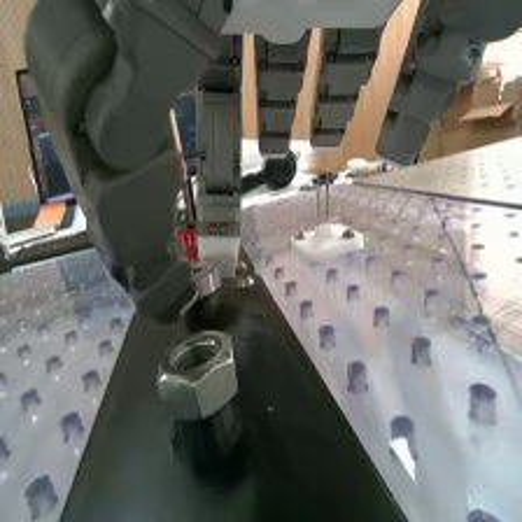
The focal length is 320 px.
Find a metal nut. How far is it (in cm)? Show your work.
Position in the image: (196, 376)
Edge pixels: (191, 336), (202, 419)
Size in pixels = sqrt((202 - 191)^2 + (419 - 336)^2) = 84 px
Real size: about 2.0 cm
Depth = focal length * real size / size in pixels = 320 * 2.0 / 84 = 7.6 cm
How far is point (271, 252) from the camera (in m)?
0.24
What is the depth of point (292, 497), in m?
0.06
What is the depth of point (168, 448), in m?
0.08
